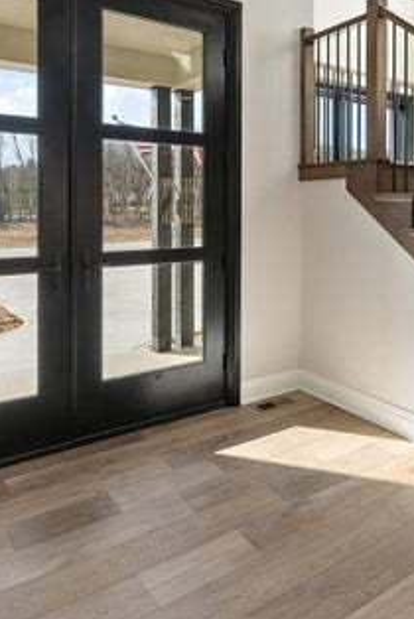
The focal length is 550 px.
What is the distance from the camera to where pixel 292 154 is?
3.44 m

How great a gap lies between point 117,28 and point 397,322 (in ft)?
7.10

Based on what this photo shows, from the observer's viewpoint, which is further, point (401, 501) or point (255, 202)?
point (255, 202)

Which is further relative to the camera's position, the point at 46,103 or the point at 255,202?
the point at 255,202

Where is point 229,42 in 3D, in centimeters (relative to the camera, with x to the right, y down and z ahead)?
(13, -160, 309)

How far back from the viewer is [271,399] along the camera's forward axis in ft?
11.7

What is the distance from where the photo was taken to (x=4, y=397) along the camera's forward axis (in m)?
2.85

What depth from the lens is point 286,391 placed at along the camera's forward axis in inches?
144

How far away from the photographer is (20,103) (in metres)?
2.62

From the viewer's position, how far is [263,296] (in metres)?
3.50

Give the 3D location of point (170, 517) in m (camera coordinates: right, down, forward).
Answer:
(-0.12, 0.80, 2.41)

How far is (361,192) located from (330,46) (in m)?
1.20

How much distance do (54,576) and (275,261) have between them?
205 cm

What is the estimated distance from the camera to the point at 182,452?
2.95 meters

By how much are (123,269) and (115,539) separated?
130 centimetres

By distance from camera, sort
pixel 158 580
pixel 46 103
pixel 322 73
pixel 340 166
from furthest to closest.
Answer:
pixel 322 73 → pixel 340 166 → pixel 46 103 → pixel 158 580

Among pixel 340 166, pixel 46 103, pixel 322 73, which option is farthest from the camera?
pixel 322 73

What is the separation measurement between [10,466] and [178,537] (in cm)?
101

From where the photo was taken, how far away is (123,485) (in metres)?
2.66

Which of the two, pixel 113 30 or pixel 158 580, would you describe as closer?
pixel 158 580

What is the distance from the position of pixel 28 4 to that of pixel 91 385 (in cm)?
190

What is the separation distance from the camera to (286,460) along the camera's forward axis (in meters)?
2.81

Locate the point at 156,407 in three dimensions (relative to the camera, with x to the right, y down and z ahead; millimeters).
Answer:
(-255, 506, 3255)
